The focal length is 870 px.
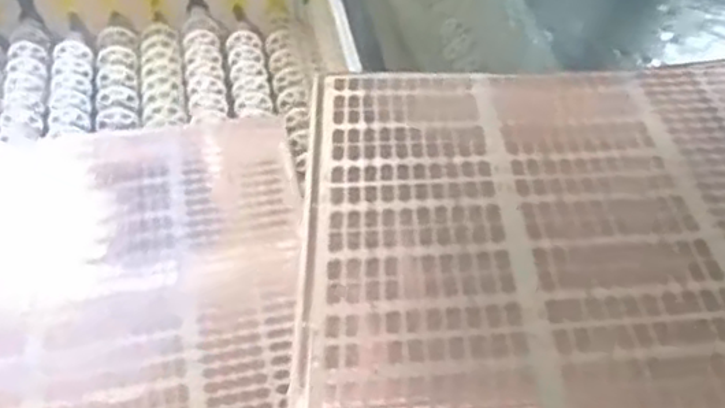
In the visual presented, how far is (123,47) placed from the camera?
96.3 centimetres

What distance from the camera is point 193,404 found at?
2.130 feet

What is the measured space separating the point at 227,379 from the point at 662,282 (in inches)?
13.68

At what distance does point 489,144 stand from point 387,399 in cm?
21.7

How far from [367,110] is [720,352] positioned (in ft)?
0.957

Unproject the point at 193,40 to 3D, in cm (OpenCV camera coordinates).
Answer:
(-17.9, -17.6, 97.4)

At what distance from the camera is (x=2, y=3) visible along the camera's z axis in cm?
97.7

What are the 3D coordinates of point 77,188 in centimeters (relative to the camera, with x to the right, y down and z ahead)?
(-24.9, -1.3, 80.6)

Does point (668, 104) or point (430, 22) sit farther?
point (430, 22)

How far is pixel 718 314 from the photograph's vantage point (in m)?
0.429

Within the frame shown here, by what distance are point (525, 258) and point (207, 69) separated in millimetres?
564

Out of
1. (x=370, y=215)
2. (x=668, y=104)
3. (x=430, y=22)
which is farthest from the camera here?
(x=430, y=22)

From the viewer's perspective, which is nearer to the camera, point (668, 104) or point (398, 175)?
point (398, 175)

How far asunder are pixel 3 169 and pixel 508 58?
1.532ft

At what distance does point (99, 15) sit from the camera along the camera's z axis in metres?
1.006

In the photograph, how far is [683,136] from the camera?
564 millimetres

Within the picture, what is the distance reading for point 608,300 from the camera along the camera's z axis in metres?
0.439

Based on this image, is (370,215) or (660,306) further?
(370,215)

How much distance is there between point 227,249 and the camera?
0.746 metres

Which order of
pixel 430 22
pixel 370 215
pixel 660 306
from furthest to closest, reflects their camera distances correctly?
pixel 430 22, pixel 370 215, pixel 660 306

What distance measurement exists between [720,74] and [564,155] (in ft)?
0.569

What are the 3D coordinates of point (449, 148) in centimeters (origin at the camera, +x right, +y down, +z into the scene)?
(5.8, -3.6, 56.1)

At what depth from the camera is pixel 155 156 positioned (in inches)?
32.76
